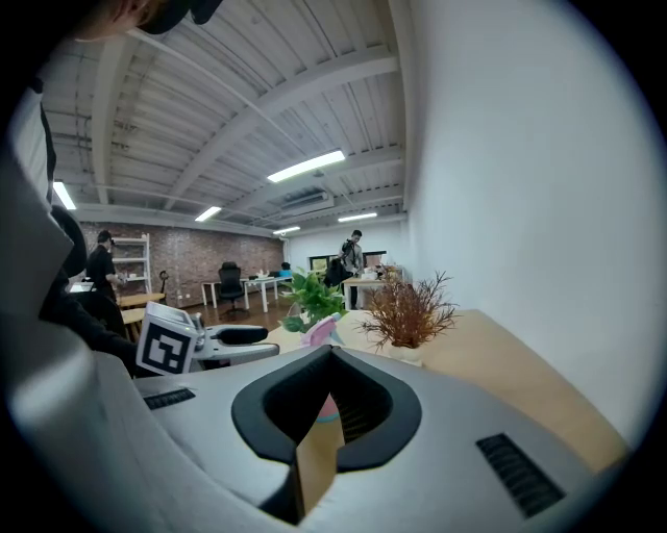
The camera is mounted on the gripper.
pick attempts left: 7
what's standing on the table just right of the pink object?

It's a plant with reddish-brown, twiggy stems in a light pot.

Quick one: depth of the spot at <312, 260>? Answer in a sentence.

In camera coordinates, the spot at <312, 260> has a depth of 549 centimetres.

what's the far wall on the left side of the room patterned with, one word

Brick

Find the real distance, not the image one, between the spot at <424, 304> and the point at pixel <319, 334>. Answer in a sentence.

The actual distance between the spot at <424, 304> and the point at pixel <319, 334> is close to 24 centimetres.

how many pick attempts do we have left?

7 pick attempts

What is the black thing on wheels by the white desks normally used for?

It's an office chair, used for sitting at a desk.

